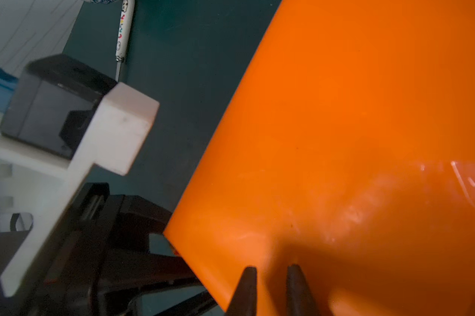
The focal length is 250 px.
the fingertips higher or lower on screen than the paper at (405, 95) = lower
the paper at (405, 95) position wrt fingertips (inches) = 1.9 right, then 2.4 up, then 0.8 forward
